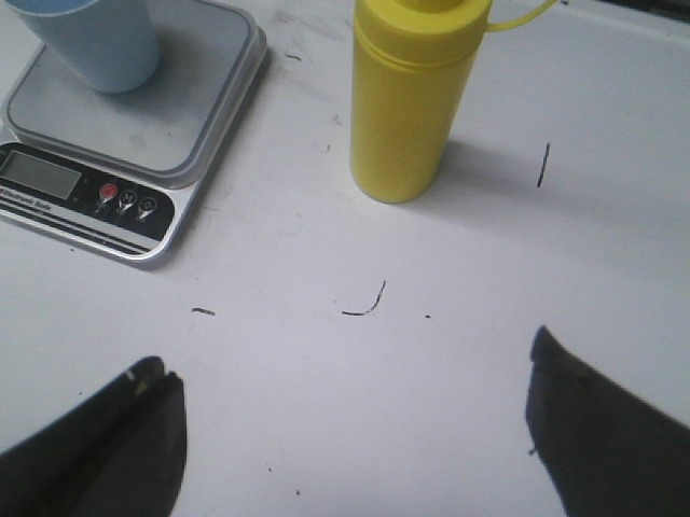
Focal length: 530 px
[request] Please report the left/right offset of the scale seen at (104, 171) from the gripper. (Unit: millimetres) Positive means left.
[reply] 167
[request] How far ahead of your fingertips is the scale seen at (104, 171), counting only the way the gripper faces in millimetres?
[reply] 259
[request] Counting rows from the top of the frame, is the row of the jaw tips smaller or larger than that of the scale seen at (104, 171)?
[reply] larger
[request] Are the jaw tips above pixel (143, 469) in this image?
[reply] yes
